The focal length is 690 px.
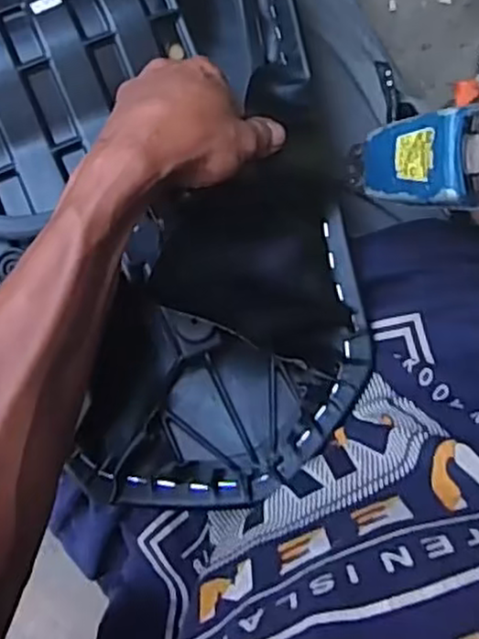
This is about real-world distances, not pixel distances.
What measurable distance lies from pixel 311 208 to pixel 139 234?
4.75 inches

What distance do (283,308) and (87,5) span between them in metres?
0.253

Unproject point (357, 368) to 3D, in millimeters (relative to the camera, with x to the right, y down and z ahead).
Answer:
(70, 25, 457)

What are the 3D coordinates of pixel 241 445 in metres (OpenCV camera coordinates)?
(-0.002, 0.070, 0.440)

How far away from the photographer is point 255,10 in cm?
48.6

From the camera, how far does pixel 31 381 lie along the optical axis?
0.302 meters

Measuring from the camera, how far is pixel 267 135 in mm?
412

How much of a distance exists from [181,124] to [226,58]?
17.0cm

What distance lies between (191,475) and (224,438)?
0.099 feet

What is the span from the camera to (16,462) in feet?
0.981

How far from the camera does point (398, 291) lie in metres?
0.477

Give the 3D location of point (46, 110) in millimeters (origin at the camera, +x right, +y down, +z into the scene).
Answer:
(-136, -147, 457)

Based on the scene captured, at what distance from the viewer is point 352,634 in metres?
0.265

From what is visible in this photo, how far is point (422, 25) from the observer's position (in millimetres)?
710

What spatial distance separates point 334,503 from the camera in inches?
14.65

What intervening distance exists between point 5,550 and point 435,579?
164 mm

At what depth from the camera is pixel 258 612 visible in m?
0.296
